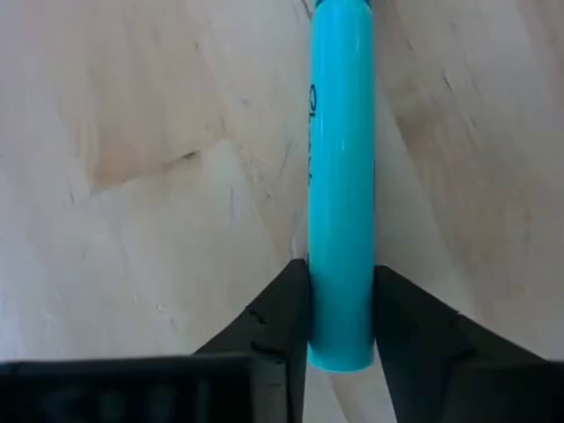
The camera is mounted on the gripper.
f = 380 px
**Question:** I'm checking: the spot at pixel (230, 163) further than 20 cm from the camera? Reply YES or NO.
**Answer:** NO

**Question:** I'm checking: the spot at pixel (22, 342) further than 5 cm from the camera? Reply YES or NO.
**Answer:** YES

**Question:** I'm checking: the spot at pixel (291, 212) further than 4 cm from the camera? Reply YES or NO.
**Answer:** YES

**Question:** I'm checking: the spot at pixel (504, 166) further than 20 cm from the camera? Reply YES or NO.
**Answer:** NO

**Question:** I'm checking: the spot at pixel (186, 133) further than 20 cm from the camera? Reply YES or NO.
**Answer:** NO

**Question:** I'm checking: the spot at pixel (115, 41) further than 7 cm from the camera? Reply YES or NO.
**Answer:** YES

